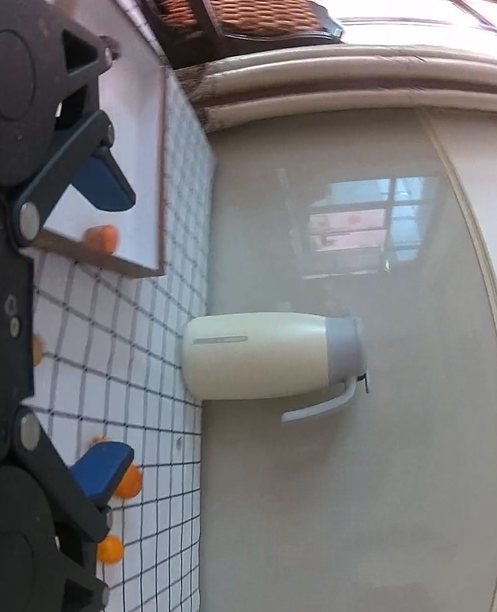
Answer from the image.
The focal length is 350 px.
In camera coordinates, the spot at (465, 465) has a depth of 48 cm.
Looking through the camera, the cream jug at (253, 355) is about 50 cm away.
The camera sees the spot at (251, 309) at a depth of 66 cm.
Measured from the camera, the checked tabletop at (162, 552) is 39 cm away.
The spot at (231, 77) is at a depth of 73 cm.
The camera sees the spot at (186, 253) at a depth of 60 cm.
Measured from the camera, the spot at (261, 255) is 70 cm away.
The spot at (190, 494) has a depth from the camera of 50 cm.
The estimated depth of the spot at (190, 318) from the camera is 59 cm.
